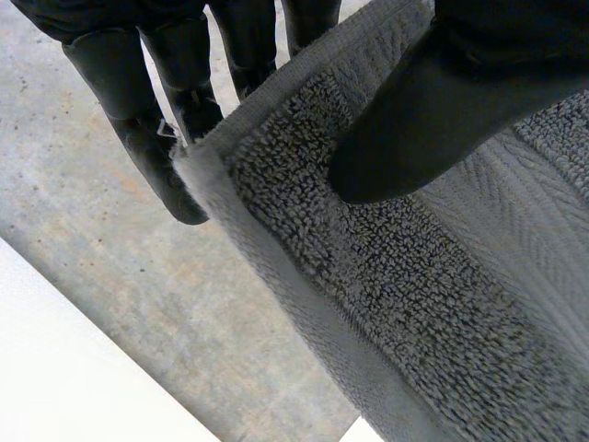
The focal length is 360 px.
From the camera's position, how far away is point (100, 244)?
64.2 centimetres

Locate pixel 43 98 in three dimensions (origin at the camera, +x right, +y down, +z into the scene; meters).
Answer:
(-0.454, -0.227, 0.645)

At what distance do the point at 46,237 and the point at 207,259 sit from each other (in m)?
0.285

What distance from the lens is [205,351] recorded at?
2.110 feet

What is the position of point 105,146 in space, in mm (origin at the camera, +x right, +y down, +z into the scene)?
(-346, -140, 653)

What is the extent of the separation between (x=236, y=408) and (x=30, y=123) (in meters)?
0.627

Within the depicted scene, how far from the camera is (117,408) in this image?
1.761 ft

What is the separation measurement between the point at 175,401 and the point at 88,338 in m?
0.182

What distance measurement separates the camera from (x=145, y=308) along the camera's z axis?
0.640 metres

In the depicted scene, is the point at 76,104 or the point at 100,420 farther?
the point at 76,104

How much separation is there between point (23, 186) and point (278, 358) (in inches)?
21.58

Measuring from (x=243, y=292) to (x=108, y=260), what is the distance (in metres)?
0.247

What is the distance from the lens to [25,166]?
2.091 ft

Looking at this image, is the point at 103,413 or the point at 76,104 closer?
the point at 103,413

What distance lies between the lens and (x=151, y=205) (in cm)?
65.4

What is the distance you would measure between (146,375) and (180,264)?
0.199 meters

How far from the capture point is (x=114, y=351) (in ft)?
2.024

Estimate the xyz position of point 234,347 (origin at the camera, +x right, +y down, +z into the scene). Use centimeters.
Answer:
(-11.0, 22.2, 64.7)

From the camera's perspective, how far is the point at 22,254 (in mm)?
632

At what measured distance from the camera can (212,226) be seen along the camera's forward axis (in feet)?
2.169
